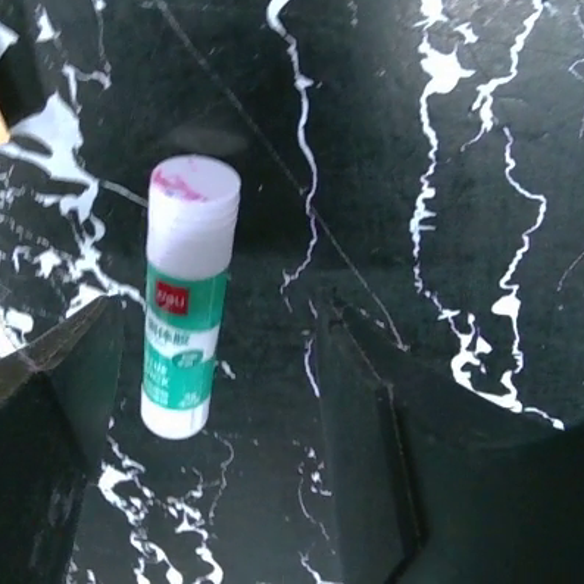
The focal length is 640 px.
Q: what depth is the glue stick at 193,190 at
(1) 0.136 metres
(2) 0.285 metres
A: 1
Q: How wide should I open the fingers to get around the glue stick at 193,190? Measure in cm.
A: 1.8 centimetres
